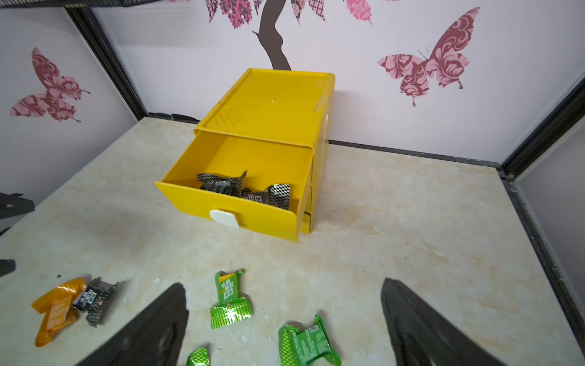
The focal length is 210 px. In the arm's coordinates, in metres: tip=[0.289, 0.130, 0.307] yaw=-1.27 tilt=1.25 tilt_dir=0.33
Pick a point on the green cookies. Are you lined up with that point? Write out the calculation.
Green cookies: at (305, 343)
Going straight down, the gripper lands at: (302, 363)
Offset right in the image ≈ 0.006 m
Offset up in the image ≈ 0.020 m
Image right, in the arm's axes = (cos(yaw), sin(yaw)) = (cos(-1.27), sin(-1.27)) = (0.296, -0.955)
Image up, in the arm's axes = (-sin(yaw), cos(yaw)) = (0.955, 0.296)
Move = offset right × image right + offset up × image up = 0.006 × (0.296, -0.955) + 0.020 × (0.955, 0.296) = (0.021, 0.000) m
Target = tip + move = (0.289, 0.130) + (0.021, 0.000) = (0.310, 0.130) m
Length of the move = √(0.021² + 0.000²) = 0.021 m
Lined up (within 0.02 m)? 0.021 ≥ 0.02, so no
